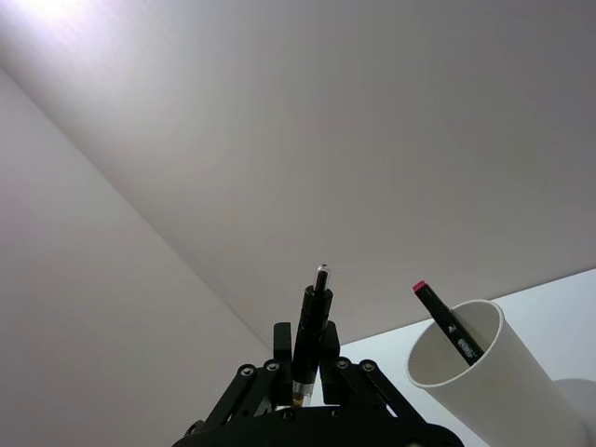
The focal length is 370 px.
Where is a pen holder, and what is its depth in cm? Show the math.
Pixel: (504, 396)
Edges: (460, 419), (537, 364)
Apparent size = √((537 - 460)² + (419 - 364)²) = 95 px
Actual size ≈ 6.8 cm
Distance = focal length · actual size / apparent size = 370 · 6.8 / 95 = 26.5 cm
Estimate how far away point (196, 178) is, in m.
0.700
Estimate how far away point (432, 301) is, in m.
0.319
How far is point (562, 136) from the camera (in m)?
0.345
